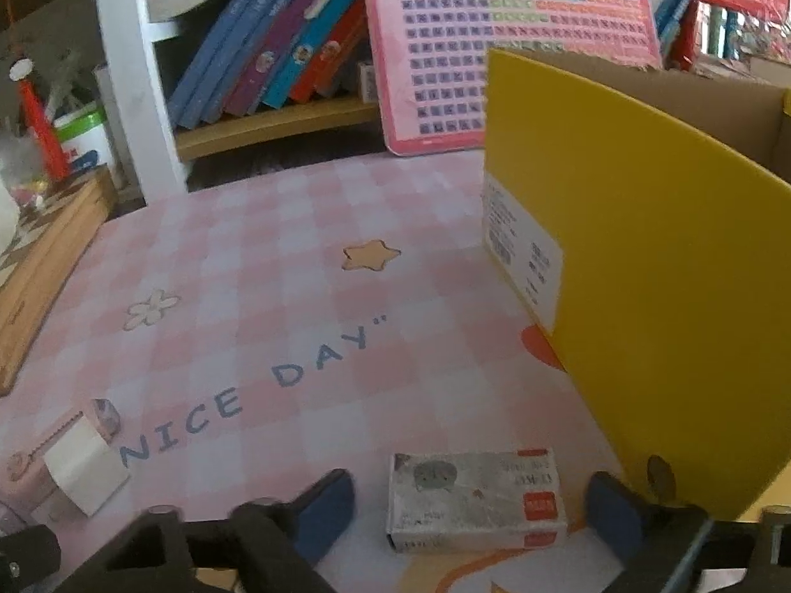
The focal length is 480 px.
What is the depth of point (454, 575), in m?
0.146
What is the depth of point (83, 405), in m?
0.193
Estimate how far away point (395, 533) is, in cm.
14.3
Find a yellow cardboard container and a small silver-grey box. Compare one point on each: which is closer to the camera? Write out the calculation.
Yellow cardboard container: pixel (677, 300), depth: about 11.7 cm
Small silver-grey box: pixel (475, 507), depth: about 14.8 cm
Depths: 11.7 < 14.8
Closer to the camera: yellow cardboard container
